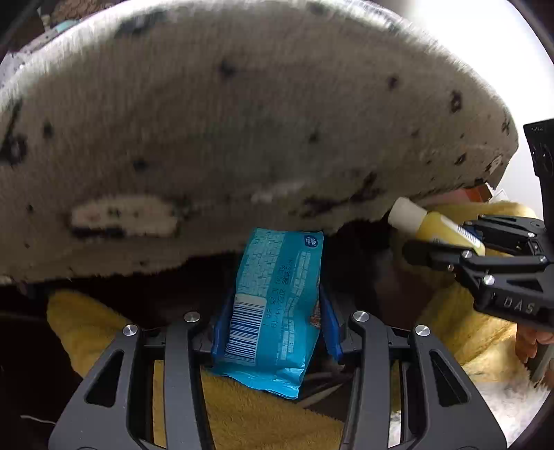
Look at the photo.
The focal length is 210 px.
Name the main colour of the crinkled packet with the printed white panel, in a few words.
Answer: Bright blue
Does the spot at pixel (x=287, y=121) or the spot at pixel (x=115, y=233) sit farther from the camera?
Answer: The spot at pixel (x=115, y=233)
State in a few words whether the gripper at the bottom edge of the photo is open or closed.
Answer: Open
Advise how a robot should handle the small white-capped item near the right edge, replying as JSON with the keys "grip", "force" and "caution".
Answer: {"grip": "leave it with the black gripper at the right, which seems to be holding it; if taking it over, grasp it around the body rather than by the cap", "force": "gentle but firm", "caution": "avoid colliding with the other gripper and the hand near it"}
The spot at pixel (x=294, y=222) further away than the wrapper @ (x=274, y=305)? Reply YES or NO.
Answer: YES
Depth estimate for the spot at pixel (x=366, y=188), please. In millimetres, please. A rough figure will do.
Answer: 189 mm
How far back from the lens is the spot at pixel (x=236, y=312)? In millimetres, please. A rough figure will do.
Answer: 86 mm
